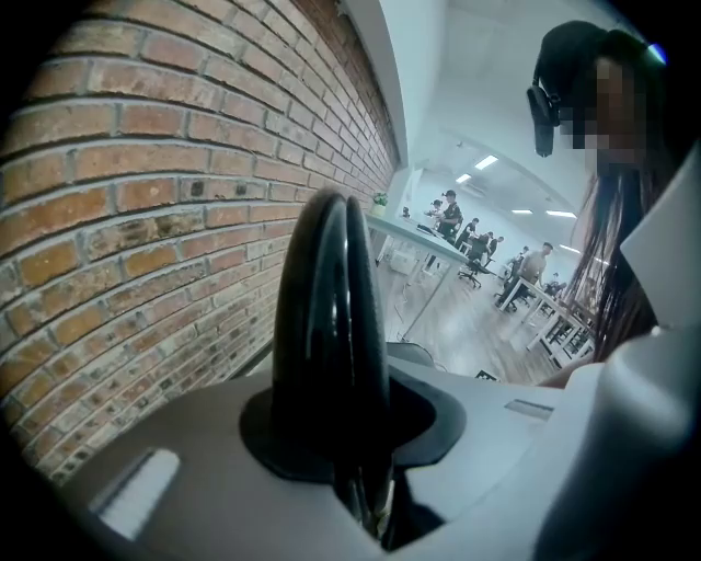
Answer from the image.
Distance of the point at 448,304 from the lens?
2.1 m
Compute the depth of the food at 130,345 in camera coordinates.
Can't see any food
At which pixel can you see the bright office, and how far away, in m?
482,253, 3.4 m
